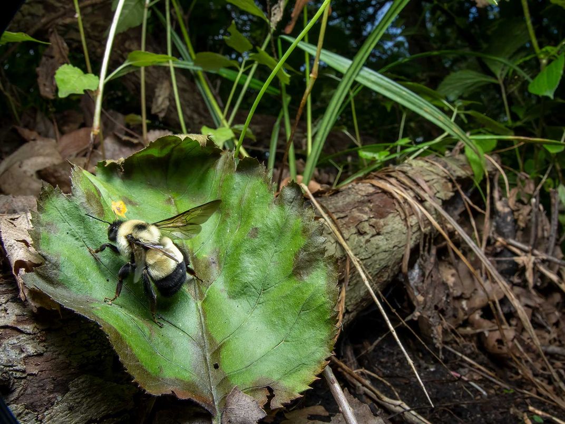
Q: Is the bumblebee at (x=156, y=251) more than 1 centimetre in width? Return JSON.
A: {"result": true}
Q: Find the true width of the large serrated leaf at (x=230, y=260). Report lengths in cm. A rough figure will do. Return JSON.
A: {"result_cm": 6}
Q: From this vantage point, how far off is the thin stick at (x=366, y=283) (cm)? A rough figure will do. Return JSON.
A: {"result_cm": 12}
Q: camera to the large serrated leaf at (x=230, y=260) distance pls
Report lengths in cm. A rough figure will do. Return JSON.
A: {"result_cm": 11}
Q: distance from camera to the bumblebee at (x=156, y=251) (cm)? A rough figure will do. Return JSON.
A: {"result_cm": 10}
Q: Between the thin stick at (x=366, y=283) and the large serrated leaf at (x=230, y=260), how far is it (cm)? A rough figure will do. Return JSON.
A: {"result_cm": 3}
